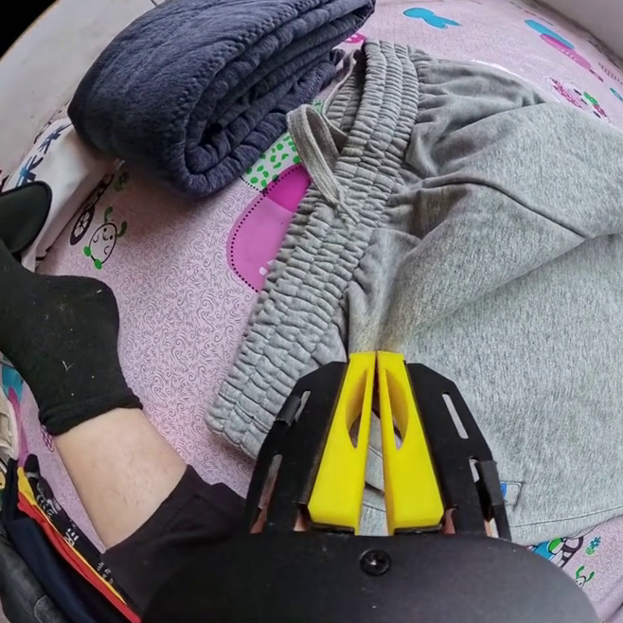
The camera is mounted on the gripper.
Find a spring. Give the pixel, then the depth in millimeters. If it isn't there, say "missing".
missing
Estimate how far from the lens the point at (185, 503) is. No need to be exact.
Around 122 millimeters.
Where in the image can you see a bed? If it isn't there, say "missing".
(183, 296)
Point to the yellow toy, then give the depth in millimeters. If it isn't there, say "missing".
missing
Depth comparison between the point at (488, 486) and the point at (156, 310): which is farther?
The point at (156, 310).
